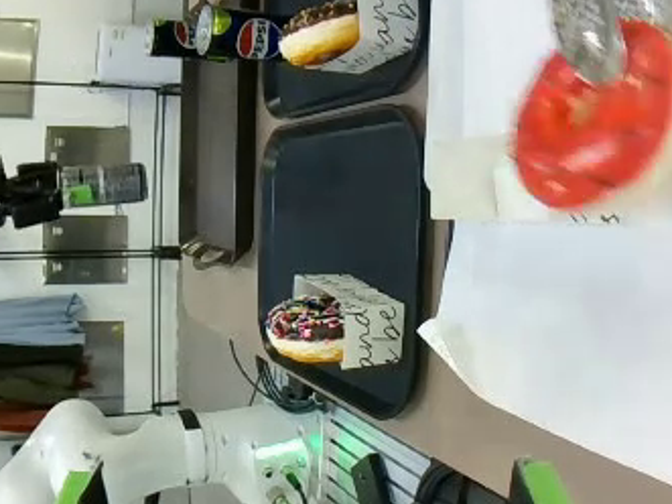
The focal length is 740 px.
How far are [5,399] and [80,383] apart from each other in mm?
482

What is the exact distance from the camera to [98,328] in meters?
4.27

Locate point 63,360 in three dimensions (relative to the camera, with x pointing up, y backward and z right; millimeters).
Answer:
(-655, -4210, -1643)

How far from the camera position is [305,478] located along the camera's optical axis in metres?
1.09

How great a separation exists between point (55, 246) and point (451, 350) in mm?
4037

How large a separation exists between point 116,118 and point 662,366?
418.5 cm

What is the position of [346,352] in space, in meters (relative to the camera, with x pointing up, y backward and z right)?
(-0.079, -0.575, 0.008)

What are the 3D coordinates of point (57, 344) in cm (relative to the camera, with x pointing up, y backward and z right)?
(-55.2, -418.5, -167.0)

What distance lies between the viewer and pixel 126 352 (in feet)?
14.33

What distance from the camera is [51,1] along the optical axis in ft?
12.82

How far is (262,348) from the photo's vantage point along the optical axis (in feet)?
2.87

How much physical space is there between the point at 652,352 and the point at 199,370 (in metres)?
4.01

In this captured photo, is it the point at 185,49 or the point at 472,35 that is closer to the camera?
the point at 472,35

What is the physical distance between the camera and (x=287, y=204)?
809mm

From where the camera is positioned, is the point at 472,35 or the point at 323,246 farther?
the point at 323,246

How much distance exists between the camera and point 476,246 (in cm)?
47.7

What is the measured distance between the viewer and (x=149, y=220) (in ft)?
14.25

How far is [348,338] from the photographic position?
0.57 metres

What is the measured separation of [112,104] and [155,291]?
1162mm

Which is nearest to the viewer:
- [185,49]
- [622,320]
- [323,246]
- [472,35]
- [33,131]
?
[622,320]

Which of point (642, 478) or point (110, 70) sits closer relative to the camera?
point (642, 478)

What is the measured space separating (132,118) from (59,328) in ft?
4.36

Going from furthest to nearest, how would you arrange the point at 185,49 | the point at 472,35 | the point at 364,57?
the point at 185,49 → the point at 364,57 → the point at 472,35
